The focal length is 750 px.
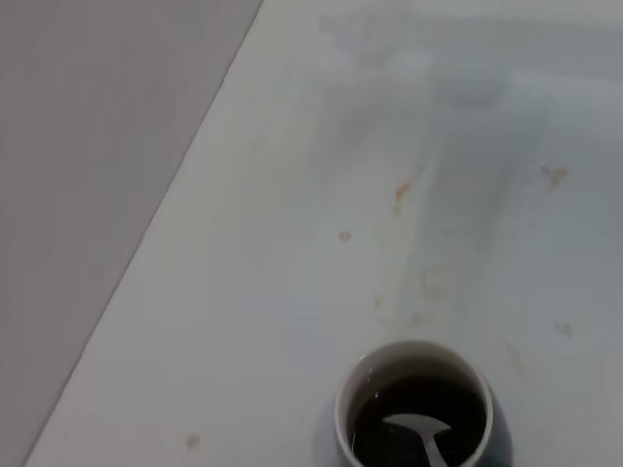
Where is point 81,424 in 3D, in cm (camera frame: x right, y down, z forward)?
(-15.8, 13.2, 51.9)

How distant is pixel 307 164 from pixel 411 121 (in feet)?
0.299

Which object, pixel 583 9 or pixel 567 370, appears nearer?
pixel 567 370

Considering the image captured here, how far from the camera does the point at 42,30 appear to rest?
0.473 meters

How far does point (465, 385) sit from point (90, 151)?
30.2 centimetres

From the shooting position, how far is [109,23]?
0.533 metres

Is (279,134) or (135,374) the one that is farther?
(279,134)

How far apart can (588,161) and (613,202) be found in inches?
1.58

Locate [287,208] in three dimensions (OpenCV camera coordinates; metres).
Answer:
(-0.019, -0.019, 0.583)

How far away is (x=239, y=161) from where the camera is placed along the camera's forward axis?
62.6 centimetres

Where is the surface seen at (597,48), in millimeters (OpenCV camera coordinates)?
(228, -148, 598)

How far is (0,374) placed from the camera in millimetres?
474

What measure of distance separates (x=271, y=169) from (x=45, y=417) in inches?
9.87

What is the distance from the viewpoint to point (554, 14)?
0.631m

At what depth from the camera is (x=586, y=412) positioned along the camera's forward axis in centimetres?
44.0

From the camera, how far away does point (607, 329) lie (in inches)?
18.33

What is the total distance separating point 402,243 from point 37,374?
267 mm

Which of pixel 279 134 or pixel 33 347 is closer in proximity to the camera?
pixel 33 347

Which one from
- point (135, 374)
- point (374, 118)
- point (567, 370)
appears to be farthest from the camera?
point (374, 118)

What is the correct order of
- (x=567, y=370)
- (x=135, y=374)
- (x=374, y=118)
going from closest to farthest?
(x=567, y=370) < (x=135, y=374) < (x=374, y=118)

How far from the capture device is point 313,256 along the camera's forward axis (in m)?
0.551

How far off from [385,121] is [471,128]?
70 millimetres

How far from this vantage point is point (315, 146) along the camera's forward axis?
61.4 centimetres
